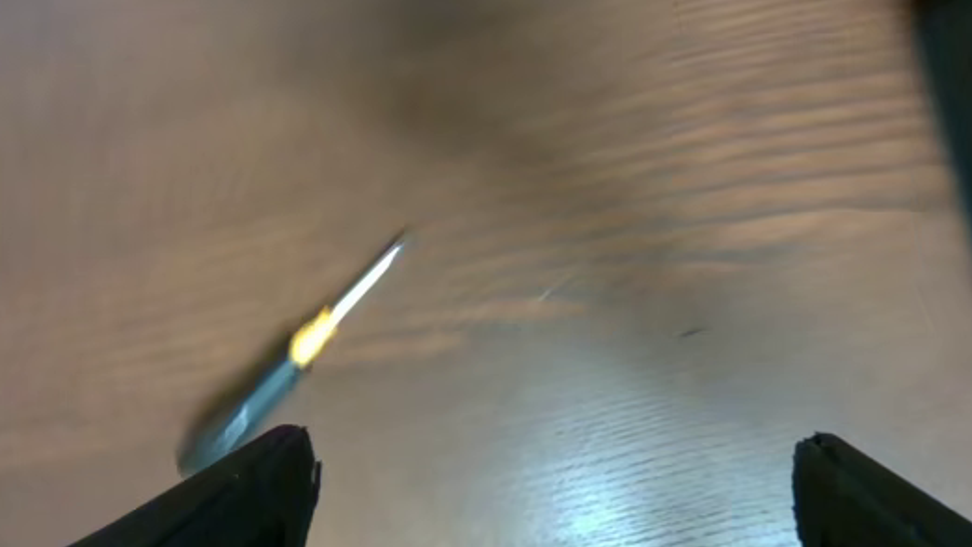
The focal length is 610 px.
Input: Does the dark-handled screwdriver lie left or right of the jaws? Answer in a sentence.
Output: Relative to my fingers, the dark-handled screwdriver is on my left.
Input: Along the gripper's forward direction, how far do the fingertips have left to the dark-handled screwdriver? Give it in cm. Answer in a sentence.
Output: The dark-handled screwdriver lies ahead of the gripper tips, along the gripper axis, by 14.4 cm.
